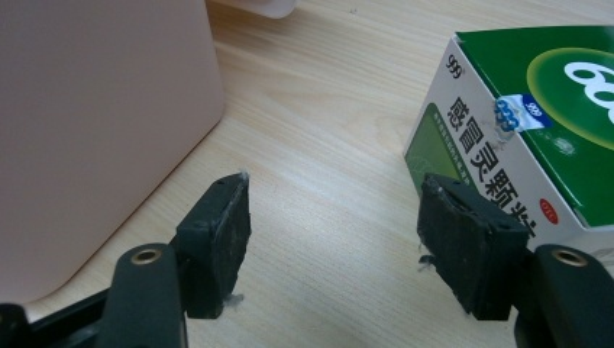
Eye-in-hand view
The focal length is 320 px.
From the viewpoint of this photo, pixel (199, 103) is 6.8 in away.
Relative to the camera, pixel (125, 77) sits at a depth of 5.0 in.
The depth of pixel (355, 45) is 9.7 in.
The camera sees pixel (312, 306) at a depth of 5.4 in.
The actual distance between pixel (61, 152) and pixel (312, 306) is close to 4.6 in.
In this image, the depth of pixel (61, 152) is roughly 4.6 in.
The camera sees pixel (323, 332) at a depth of 5.1 in.
